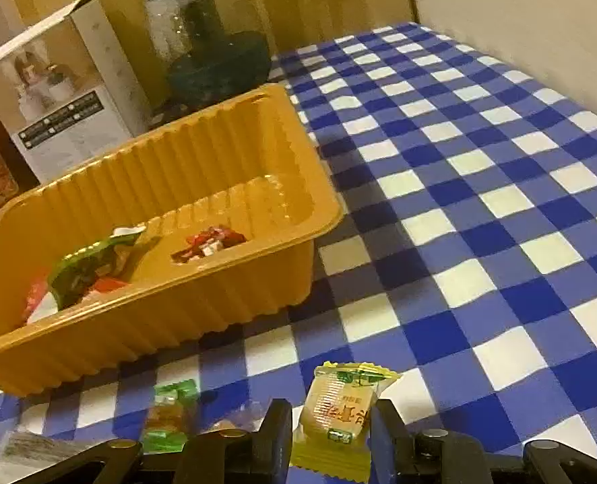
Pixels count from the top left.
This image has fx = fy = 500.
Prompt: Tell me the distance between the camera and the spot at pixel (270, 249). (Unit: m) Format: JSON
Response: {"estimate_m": 0.228}

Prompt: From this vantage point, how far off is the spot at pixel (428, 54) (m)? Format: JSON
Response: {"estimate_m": 0.538}

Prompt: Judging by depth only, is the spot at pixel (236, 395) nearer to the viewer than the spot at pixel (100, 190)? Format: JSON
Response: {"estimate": true}

